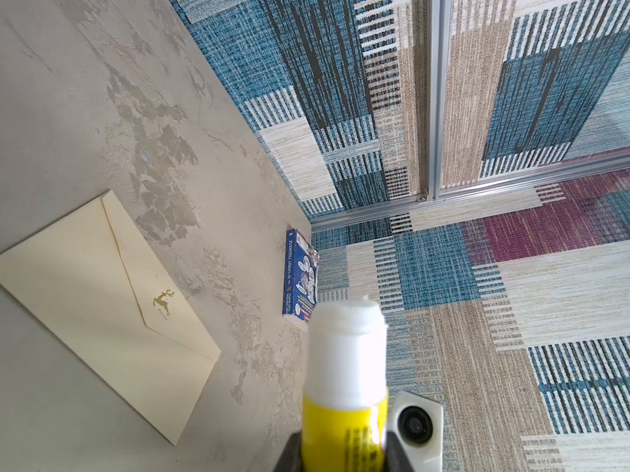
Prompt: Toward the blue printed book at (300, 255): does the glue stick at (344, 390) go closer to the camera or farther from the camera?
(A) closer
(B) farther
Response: B

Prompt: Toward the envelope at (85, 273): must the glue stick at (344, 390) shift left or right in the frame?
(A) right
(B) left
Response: B

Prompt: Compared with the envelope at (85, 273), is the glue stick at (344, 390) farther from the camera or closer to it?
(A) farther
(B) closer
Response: B

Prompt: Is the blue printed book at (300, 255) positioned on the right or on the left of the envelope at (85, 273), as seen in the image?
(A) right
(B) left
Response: A

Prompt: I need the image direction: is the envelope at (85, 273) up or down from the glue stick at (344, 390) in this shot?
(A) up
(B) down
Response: A

